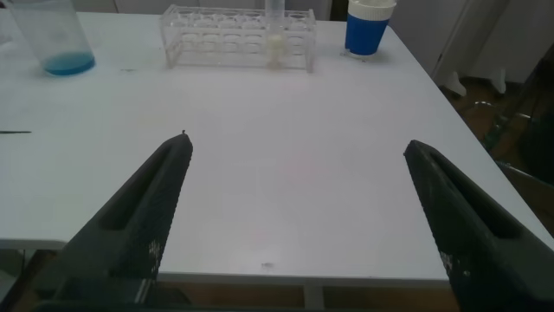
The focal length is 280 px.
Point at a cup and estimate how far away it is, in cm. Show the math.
Pixel: (370, 12)
Opposite edges: (347, 26), (384, 29)
Apparent size = √((384 − 347)² + (29 − 26)²) = 37 px
Actual size ≈ 6.1 cm
Distance from the camera = focal length × actual size ÷ apparent size = 280 × 6.1 ÷ 37 = 46.2 cm
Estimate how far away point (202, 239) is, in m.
0.244
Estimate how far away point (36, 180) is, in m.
0.287
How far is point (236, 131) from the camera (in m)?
0.352
